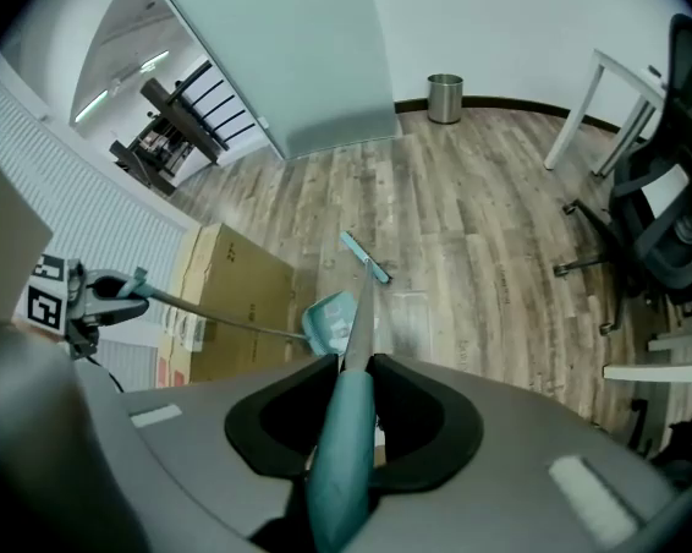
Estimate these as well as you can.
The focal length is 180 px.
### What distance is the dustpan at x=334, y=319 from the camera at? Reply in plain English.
The dustpan at x=334, y=319 lies at roughly 772 mm from the camera.

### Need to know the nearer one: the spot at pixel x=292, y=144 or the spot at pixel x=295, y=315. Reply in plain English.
Looking at the spot at pixel x=292, y=144 and the spot at pixel x=295, y=315, what sits nearer the lens is the spot at pixel x=295, y=315.

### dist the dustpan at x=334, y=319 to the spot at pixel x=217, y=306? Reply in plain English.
A string stretched from the dustpan at x=334, y=319 to the spot at pixel x=217, y=306 would measure 446 mm.

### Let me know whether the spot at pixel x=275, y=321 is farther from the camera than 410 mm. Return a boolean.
True

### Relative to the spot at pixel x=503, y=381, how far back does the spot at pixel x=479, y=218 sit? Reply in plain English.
Measured from the camera, the spot at pixel x=479, y=218 sits behind the spot at pixel x=503, y=381 by 195 mm.

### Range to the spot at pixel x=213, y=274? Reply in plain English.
The estimated depth of the spot at pixel x=213, y=274 from the camera is 494 mm.

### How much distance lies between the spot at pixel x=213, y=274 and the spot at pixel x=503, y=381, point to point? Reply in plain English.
Measured point to point, the spot at pixel x=213, y=274 and the spot at pixel x=503, y=381 are 1060 mm apart.

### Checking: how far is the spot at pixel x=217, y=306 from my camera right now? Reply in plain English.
From where the picture was taken, the spot at pixel x=217, y=306 is about 499 mm away.

